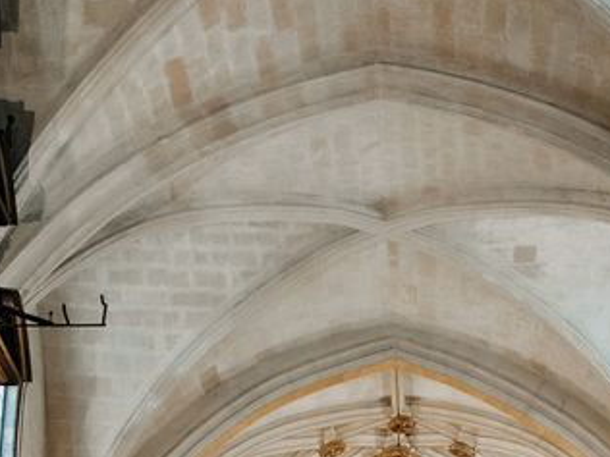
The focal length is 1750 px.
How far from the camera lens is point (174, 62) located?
54.9 feet

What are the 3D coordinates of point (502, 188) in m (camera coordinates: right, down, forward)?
(2.15, -0.44, 18.99)

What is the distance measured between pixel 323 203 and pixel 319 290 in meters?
2.28

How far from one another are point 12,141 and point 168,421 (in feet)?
23.5

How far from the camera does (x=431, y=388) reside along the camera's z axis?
23.9 m

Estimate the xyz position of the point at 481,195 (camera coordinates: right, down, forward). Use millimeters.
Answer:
(1941, -362, 19211)

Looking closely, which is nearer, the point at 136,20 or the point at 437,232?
the point at 136,20

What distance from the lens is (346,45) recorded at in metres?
17.4

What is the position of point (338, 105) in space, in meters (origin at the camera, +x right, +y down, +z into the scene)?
(0.34, -1.24, 17.68)

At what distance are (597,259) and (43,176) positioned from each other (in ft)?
23.8

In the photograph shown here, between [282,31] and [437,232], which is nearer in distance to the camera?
[282,31]

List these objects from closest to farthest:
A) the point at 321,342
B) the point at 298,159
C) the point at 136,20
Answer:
the point at 136,20 < the point at 298,159 < the point at 321,342

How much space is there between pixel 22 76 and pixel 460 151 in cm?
517

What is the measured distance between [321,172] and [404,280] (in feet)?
9.12

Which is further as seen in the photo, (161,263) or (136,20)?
(161,263)

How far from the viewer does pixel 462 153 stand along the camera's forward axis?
62.2 feet

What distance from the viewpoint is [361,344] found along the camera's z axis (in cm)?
2246

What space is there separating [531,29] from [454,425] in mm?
9127

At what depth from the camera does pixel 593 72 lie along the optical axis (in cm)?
1671

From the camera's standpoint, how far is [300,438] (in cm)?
2480

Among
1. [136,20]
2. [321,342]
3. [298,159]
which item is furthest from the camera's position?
[321,342]

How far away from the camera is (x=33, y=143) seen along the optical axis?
52.0 ft

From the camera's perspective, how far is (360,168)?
19476 mm
